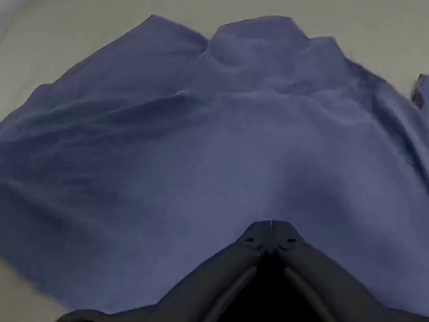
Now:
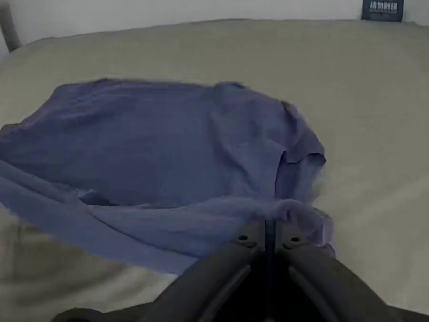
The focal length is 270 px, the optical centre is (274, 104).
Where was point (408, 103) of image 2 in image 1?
out of view
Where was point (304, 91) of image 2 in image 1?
[397, 11]
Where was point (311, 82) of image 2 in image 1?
[400, 6]
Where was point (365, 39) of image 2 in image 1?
out of view
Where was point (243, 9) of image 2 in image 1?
out of view
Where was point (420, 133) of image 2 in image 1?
out of view
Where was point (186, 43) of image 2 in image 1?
out of view
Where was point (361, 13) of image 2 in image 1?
out of view
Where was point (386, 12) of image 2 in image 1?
out of view
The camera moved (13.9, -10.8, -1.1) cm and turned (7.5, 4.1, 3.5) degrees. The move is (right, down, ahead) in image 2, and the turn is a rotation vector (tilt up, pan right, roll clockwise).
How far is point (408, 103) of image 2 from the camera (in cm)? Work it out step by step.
Same point in image 1: out of view, so can't triangulate
Estimated depth ≈ 47.7 cm
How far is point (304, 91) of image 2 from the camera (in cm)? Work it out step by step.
Same point in image 1: (397, 11)
Lens distortion: too large to triangulate
Estimated depth ≈ 52.9 cm
